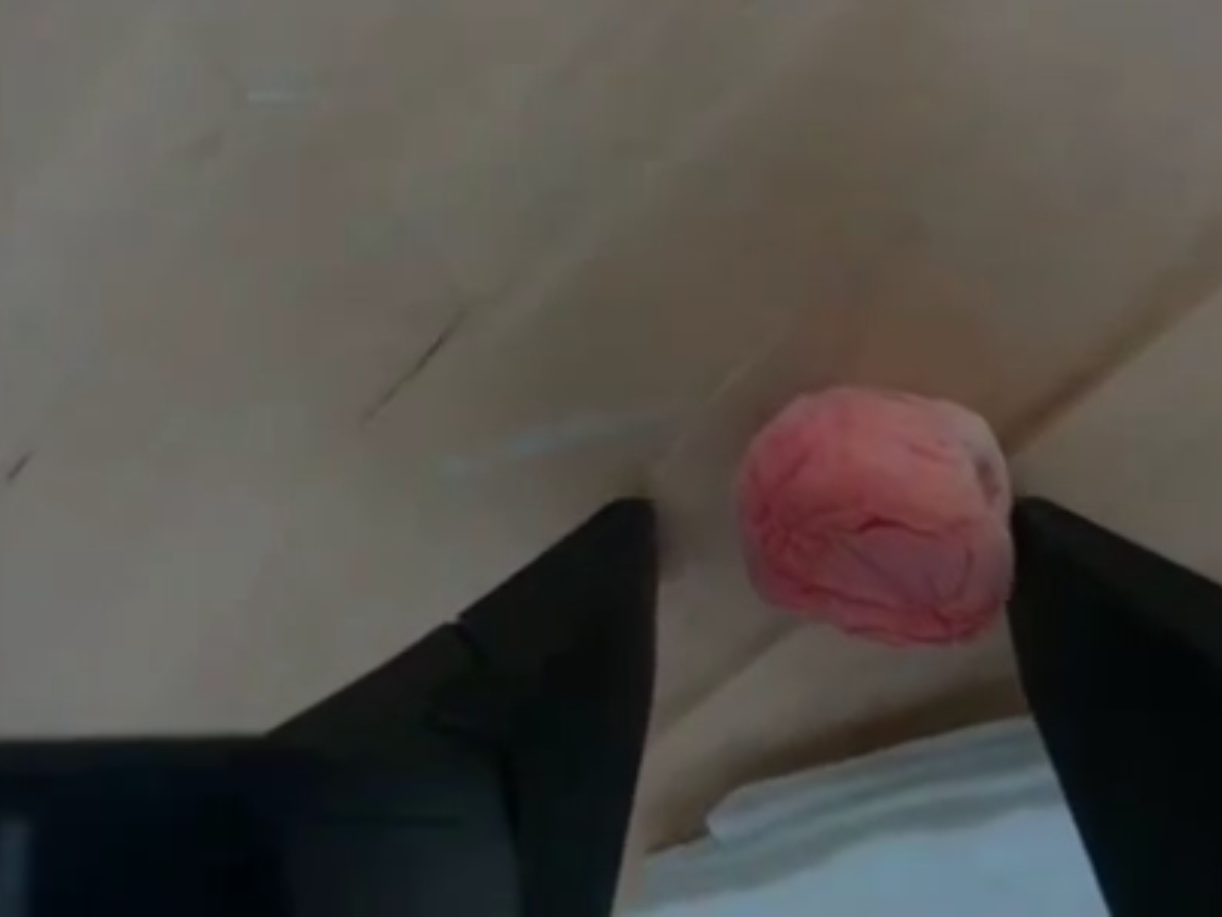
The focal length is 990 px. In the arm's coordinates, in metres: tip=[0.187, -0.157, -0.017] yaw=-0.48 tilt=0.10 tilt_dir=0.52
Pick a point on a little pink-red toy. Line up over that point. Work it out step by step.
Little pink-red toy: pixel (873, 492)
Spot straight below the gripper: (832, 550)
Offset right in the picture ≈ 0.000 m
Offset up in the picture ≈ 0.015 m
Picture right, in the arm's axes = (cos(yaw), sin(yaw)) = (cos(-0.48), sin(-0.48)) = (0.887, -0.462)
Picture up, in the arm's axes = (-sin(yaw), cos(yaw)) = (0.462, 0.887)
Move = offset right × picture right + offset up × picture up = 0.000 × (0.887, -0.462) + 0.015 × (0.462, 0.887) = (0.007, 0.013) m
Goal = tip + move = (0.187, -0.157) + (0.007, 0.013) = (0.194, -0.144) m
Length of the move = √(0.007² + 0.013²) = 0.015 m
Lined up before the move (within 0.02 m)? 0.015 < 0.02, so yes
